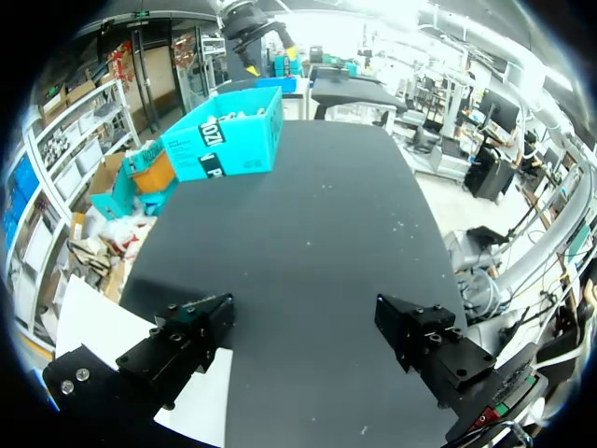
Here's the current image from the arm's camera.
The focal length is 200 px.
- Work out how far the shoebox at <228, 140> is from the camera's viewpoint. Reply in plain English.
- The shoebox at <228, 140> sits about 407 mm away.
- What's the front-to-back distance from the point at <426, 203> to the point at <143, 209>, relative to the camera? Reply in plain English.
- Roughly 857 mm farther from the camera.
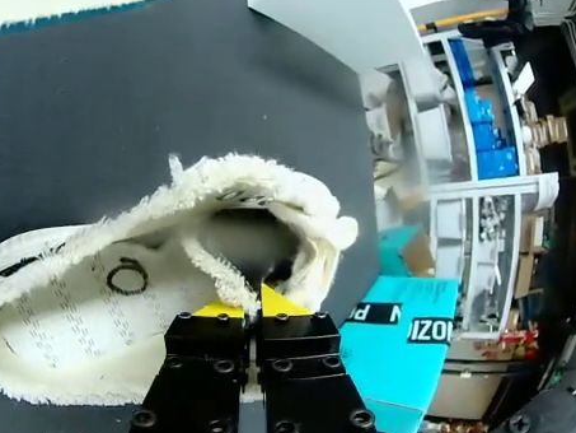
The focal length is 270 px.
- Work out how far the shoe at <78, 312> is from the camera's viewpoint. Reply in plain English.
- The shoe at <78, 312> sits about 101 mm away.
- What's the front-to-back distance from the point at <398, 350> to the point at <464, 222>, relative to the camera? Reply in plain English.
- Roughly 1418 mm farther from the camera.
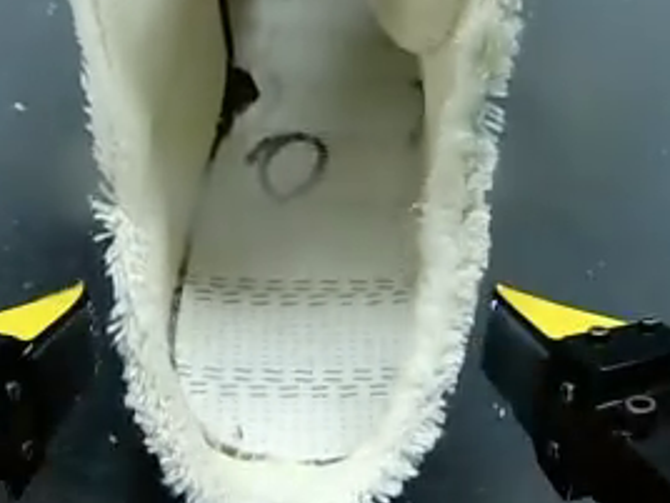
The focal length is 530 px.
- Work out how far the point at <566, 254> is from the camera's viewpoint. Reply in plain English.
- The point at <566, 254> sits about 166 mm away.
